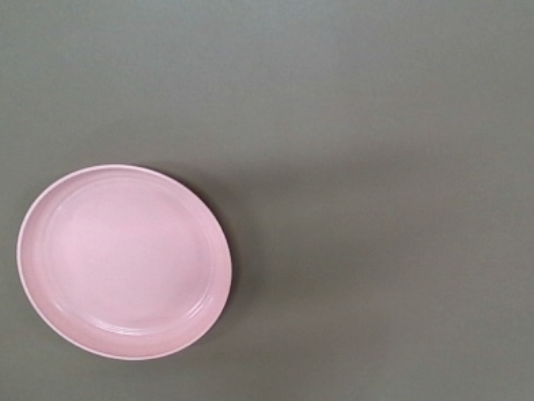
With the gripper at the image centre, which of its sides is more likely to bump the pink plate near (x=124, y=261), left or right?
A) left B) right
A)

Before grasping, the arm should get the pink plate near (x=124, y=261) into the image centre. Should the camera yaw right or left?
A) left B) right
A)

